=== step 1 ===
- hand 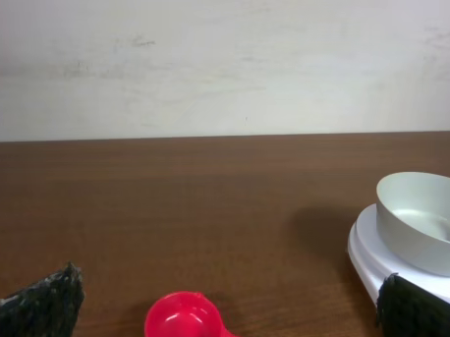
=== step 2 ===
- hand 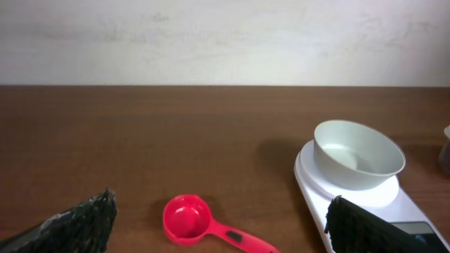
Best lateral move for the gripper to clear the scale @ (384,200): left.
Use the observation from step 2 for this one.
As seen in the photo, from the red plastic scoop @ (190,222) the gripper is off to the right.
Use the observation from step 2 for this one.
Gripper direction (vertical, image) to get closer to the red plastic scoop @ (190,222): down.
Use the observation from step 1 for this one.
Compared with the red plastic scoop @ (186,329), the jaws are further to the right in the image.
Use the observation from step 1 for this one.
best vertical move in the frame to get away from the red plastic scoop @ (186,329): up
